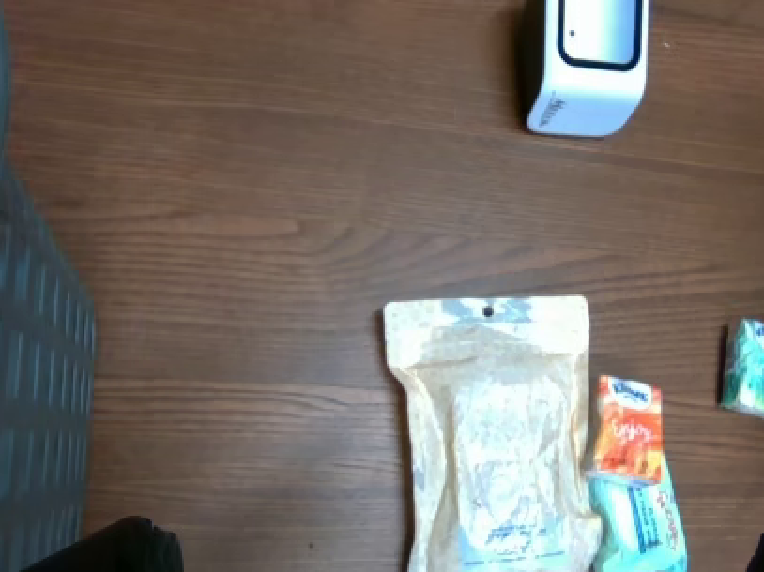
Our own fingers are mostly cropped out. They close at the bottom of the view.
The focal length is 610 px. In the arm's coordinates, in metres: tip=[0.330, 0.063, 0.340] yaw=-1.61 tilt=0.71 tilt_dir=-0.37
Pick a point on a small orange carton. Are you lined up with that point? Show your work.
Small orange carton: pixel (627, 456)
Going straight down, the gripper lands at: (317, 484)
Offset right in the picture: about 0.212 m
Offset up in the picture: about 0.022 m
Picture right, in the arm's axes = (cos(yaw), sin(yaw)) = (cos(-1.61), sin(-1.61)) = (-0.039, -0.999)
Picture up, in the arm's axes = (-sin(yaw), cos(yaw)) = (0.999, -0.039)
Move = offset right * picture right + offset up * picture up = 0.212 * (-0.039, -0.999) + 0.022 * (0.999, -0.039) = (0.014, -0.213) m
Goal = tip + move = (0.330, 0.063) + (0.014, -0.213) = (0.344, -0.150) m
Length of the move = sqrt(0.014^2 + (-0.213)^2) = 0.213 m
Lined up (within 0.02 m)? 0.213 >= 0.02, so no
